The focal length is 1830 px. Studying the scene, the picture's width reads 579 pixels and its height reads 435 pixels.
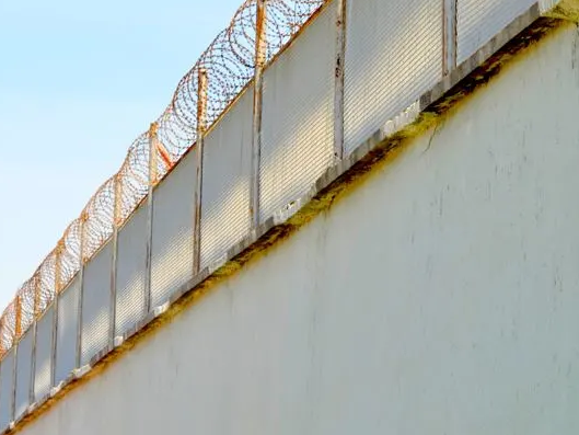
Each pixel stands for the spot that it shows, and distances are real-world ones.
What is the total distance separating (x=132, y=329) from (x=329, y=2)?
14.4 feet

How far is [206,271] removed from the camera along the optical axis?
10.6 metres

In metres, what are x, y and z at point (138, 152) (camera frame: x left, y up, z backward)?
(1.11, 0.48, -13.48)

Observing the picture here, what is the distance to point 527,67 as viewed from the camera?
621 cm

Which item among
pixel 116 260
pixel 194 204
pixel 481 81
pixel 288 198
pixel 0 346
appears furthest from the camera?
pixel 0 346

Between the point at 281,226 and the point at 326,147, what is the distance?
522 mm

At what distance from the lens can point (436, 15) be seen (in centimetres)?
749

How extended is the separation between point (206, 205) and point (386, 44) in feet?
10.9

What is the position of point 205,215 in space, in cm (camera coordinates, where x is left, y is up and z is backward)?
(51, 1, -1120)

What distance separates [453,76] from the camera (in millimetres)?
6760

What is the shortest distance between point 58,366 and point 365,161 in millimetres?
8616

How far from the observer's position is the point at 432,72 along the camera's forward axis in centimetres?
740

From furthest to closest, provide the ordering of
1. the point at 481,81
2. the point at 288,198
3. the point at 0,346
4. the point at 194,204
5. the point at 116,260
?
the point at 0,346 > the point at 116,260 > the point at 194,204 > the point at 288,198 > the point at 481,81

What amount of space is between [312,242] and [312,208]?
162mm

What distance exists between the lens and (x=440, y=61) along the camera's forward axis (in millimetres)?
7331

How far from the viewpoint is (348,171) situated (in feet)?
26.3

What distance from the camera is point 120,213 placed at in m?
14.0

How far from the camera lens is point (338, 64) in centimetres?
874

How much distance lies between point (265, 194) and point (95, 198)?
5496mm

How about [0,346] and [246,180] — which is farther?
[0,346]

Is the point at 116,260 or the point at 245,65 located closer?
the point at 245,65

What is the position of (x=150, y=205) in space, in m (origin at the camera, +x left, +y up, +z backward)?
(0.98, 0.08, -12.90)

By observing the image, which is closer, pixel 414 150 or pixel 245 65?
pixel 414 150
